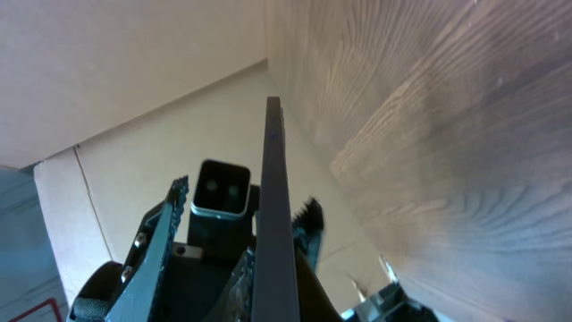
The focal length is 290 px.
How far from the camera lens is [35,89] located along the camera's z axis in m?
0.580

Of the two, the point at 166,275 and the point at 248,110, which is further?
the point at 248,110

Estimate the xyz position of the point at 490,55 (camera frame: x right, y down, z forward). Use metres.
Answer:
(0.176, -0.089, 0.245)

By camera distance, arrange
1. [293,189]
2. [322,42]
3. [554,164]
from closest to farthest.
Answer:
[554,164]
[322,42]
[293,189]

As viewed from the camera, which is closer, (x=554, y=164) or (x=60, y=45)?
(x=554, y=164)

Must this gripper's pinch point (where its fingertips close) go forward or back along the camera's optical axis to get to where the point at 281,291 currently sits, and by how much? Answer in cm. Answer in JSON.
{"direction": "back", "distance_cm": 3.2}

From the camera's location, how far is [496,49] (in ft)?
0.779

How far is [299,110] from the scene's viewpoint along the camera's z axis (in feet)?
2.808

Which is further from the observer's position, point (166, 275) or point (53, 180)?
point (53, 180)

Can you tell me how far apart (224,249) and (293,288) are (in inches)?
5.74

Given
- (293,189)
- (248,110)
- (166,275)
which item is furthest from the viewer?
(248,110)

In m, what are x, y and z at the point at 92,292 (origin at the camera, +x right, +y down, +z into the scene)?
(-0.144, 0.100, 0.217)

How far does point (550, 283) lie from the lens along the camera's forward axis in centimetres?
31.0

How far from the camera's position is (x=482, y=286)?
43.4 centimetres

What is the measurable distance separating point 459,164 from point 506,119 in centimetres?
9.5

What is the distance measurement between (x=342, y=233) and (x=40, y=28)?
0.809 m

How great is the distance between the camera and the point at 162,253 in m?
0.130

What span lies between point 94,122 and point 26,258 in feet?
6.053

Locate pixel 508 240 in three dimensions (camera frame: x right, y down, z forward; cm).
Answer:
(26.3, 9.4, 33.4)

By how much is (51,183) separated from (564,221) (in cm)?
118.8

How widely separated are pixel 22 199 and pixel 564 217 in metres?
2.723

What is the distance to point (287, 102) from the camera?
3.073ft

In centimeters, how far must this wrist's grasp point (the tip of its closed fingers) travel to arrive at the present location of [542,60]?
24.8

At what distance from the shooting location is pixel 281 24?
645 millimetres

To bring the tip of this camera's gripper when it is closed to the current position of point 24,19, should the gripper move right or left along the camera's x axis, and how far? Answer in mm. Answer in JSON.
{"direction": "left", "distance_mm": 403}

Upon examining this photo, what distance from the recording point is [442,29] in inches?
10.78

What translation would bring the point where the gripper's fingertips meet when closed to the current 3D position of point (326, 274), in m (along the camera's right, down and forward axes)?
(0.123, 0.289, 0.725)
